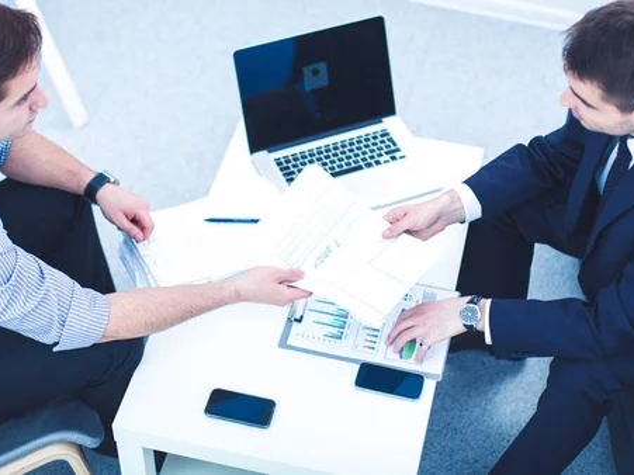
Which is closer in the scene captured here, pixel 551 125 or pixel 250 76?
pixel 250 76

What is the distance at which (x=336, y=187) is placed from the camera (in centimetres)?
179

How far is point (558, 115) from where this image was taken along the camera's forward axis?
3.11 m

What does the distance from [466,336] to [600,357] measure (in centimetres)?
63

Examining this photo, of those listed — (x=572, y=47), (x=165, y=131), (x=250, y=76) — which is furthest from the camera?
(x=165, y=131)

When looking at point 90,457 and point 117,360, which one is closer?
point 117,360

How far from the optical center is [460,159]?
2.12m

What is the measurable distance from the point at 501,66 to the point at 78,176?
1.91m

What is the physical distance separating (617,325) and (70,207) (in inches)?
51.6

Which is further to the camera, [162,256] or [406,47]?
[406,47]

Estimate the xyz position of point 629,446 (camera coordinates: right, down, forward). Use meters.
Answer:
(0.76, 0.51, 2.00)

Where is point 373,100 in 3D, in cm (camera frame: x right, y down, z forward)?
(15, -36, 213)

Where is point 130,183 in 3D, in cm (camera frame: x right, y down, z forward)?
(-66, -19, 289)

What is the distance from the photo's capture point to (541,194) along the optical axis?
2105mm

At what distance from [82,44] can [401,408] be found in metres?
2.40

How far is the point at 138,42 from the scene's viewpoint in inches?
135

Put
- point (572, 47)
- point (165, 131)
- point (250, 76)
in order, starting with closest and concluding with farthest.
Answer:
1. point (572, 47)
2. point (250, 76)
3. point (165, 131)

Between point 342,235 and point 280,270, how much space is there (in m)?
0.15

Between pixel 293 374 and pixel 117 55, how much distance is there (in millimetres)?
2104

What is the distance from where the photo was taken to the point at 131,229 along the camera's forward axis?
1.91 meters

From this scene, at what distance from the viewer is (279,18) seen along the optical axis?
3.48 metres

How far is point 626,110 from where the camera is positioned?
1.61 meters

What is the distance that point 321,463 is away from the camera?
1.58 m
